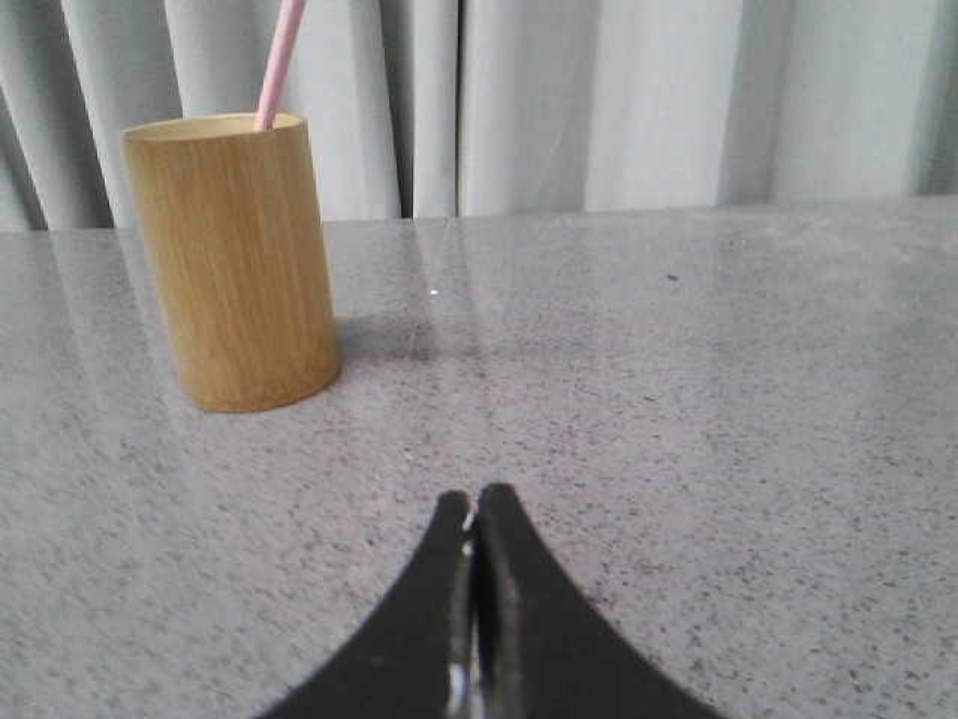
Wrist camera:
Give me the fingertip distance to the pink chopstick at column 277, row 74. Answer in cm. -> 24.7
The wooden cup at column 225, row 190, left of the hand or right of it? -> left
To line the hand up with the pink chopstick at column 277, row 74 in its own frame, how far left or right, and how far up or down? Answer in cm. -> 8.4 left, 6.7 up
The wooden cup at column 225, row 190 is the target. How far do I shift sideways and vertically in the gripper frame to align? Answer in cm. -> 10.8 left, 2.2 up
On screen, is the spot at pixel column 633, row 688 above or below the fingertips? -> below
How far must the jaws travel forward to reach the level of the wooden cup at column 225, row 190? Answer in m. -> 0.212
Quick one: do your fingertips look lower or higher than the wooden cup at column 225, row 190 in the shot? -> lower
